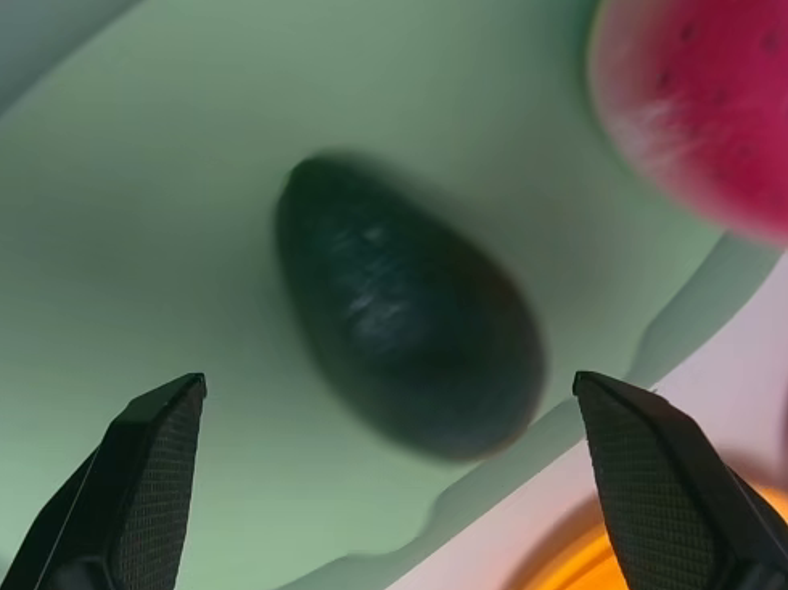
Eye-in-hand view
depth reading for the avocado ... 174 millimetres
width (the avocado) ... 58 millimetres
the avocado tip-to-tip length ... 103 millimetres
